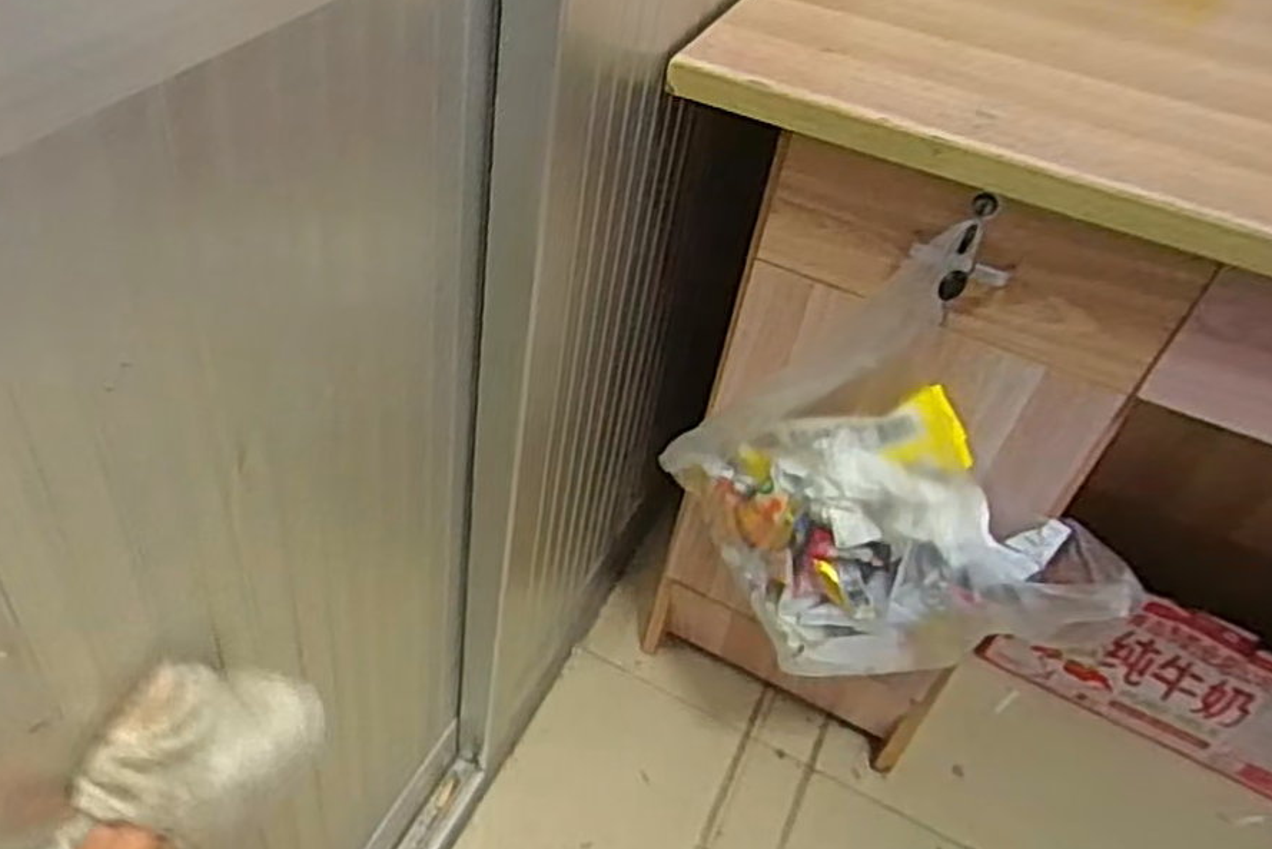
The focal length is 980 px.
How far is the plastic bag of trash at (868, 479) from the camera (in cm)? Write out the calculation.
Opposite edges: (917, 245), (1098, 648)
Physical size ~ 33.2 cm
Size in pixels = sqrt((1098 - 917)**2 + (648 - 245)**2) = 442 px
Depth = focal length * physical size / size in pixels = 980 * 33.2 / 442 = 73.6 cm
